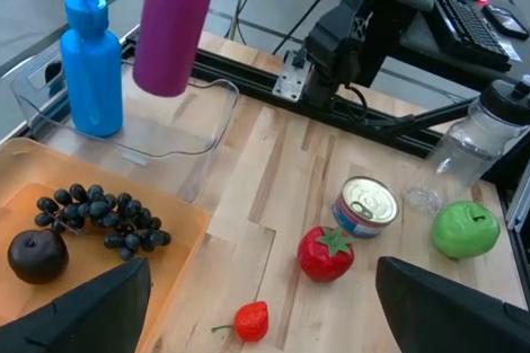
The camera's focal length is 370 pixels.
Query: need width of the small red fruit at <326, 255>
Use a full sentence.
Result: The small red fruit at <326, 255> has a width of 6.4 centimetres.
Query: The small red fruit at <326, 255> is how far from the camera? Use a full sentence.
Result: The depth of the small red fruit at <326, 255> is 41.9 centimetres.
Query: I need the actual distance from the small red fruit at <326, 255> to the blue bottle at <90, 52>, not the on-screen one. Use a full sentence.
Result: The actual distance between the small red fruit at <326, 255> and the blue bottle at <90, 52> is close to 37.0 centimetres.
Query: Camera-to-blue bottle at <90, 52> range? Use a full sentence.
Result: Measured from the camera, the blue bottle at <90, 52> is 43.8 centimetres away.
